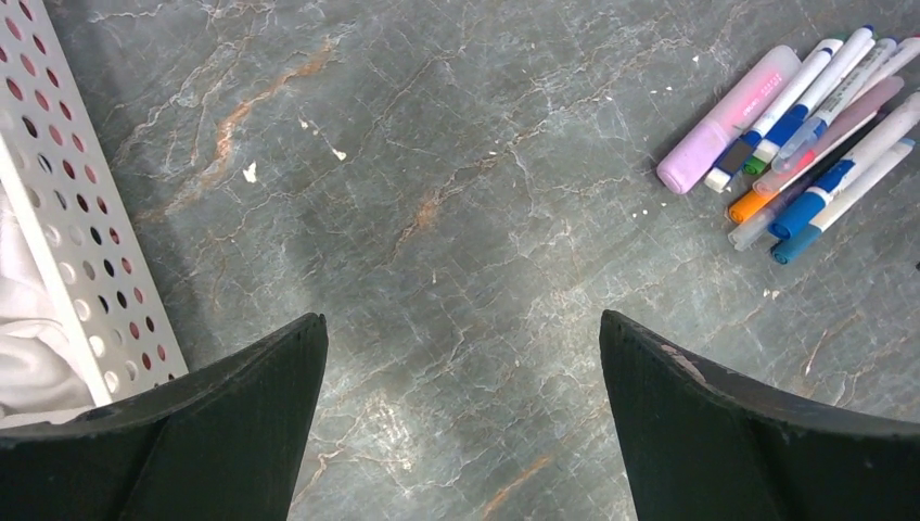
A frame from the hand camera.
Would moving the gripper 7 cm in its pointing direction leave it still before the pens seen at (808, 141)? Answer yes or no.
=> yes
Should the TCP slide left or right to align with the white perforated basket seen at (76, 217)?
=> Left, as far as I can tell.
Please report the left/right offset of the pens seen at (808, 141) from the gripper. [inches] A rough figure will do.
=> Around 8 in to the right.
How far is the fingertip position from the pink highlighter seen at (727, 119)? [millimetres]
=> 227 mm, roughly.
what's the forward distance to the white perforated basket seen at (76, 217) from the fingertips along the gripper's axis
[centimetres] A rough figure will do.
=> Approx. 6 cm.
